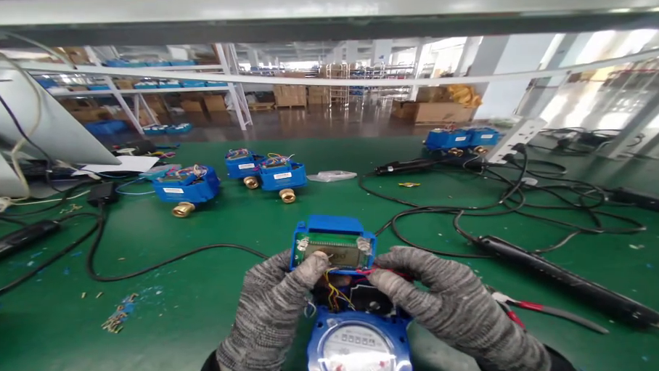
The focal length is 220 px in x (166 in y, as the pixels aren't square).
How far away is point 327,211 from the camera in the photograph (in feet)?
1.816

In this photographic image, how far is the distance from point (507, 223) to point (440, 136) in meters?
0.529

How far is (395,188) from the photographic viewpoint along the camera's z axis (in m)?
0.654

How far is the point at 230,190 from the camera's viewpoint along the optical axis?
2.214ft

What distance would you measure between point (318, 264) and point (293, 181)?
0.406m

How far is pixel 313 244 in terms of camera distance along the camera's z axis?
191 millimetres

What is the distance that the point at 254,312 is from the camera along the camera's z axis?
154mm

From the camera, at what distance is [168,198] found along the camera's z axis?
1.682 ft

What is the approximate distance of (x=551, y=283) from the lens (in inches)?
12.60

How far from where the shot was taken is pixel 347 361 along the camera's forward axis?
0.173 metres

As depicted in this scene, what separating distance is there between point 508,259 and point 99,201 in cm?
94.9

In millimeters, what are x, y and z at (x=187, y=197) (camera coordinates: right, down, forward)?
(-330, 39, 507)

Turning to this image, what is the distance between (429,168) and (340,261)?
705 millimetres

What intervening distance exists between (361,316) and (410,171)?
662 mm

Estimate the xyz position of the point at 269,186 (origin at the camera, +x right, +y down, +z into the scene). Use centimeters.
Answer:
(-14.8, 0.6, 55.4)

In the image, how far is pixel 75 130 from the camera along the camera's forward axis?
0.604m

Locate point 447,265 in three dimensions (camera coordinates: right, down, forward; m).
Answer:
(0.094, 0.085, 0.176)
